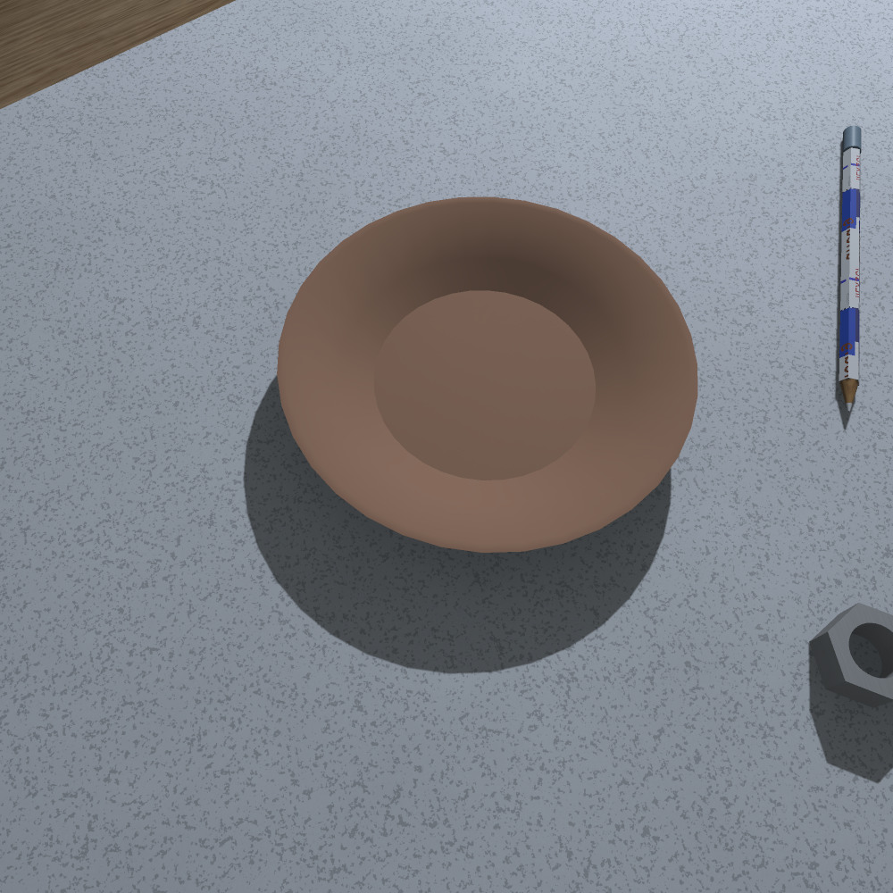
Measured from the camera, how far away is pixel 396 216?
305 mm

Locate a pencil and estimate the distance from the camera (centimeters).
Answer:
(850, 266), 31.7 centimeters

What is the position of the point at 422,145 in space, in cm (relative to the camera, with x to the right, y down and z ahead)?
(-1.0, -13.2, 35.2)

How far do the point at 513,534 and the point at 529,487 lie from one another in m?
0.03

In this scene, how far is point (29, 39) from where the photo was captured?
1.74 metres

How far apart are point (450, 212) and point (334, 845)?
221mm

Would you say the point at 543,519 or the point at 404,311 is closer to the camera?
the point at 543,519

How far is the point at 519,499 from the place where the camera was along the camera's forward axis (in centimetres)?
26.5

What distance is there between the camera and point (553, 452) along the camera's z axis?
0.28 meters

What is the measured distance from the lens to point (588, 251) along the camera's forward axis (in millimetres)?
304

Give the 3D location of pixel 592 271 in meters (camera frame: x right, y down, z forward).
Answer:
(0.055, -0.066, 0.304)

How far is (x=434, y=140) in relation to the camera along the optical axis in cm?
35.3

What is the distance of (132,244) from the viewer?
0.32m

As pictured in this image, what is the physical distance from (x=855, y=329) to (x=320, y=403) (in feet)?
0.67

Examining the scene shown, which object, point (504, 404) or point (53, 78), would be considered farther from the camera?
point (53, 78)

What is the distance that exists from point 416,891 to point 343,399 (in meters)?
0.15

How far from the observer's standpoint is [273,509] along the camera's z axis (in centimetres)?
27.2
